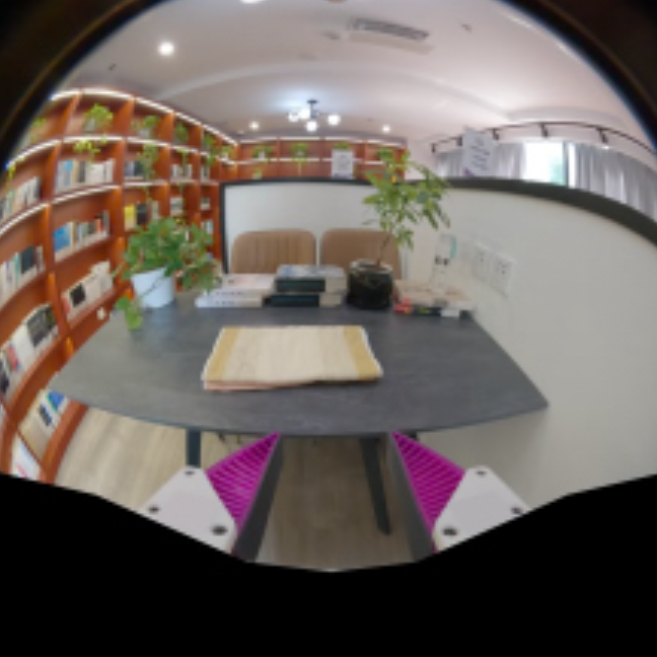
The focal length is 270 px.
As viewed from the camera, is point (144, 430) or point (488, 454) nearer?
point (488, 454)

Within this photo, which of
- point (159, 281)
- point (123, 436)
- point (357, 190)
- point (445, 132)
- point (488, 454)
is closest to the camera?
point (488, 454)

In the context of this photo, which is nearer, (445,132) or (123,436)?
(123,436)

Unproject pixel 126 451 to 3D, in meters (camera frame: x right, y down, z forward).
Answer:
(-1.129, 0.680, 1.015)

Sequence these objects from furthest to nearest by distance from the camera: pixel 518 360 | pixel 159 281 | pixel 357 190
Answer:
pixel 357 190
pixel 159 281
pixel 518 360

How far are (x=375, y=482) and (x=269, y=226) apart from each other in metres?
1.613

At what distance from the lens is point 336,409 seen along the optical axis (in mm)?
419

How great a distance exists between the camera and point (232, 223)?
5.427ft

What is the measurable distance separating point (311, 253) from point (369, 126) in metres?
3.670

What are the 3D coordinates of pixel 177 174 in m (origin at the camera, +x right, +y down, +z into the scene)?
(-1.799, -1.832, 2.381)

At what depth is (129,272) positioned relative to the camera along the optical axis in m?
0.638

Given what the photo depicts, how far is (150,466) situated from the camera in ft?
3.234

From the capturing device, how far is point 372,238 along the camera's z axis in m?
1.295

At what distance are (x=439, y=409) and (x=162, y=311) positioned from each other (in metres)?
0.797

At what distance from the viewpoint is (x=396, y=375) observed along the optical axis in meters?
0.500

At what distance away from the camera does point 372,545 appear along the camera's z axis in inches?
28.65

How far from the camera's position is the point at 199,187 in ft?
9.355

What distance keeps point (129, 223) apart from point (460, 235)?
8.205 ft

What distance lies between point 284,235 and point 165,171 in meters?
2.026

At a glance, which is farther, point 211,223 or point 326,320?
point 211,223

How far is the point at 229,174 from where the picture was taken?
400.9 cm

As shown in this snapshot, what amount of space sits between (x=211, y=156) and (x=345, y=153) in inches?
107.06

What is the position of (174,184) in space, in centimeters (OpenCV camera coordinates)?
(-176.9, -166.1, 233.0)
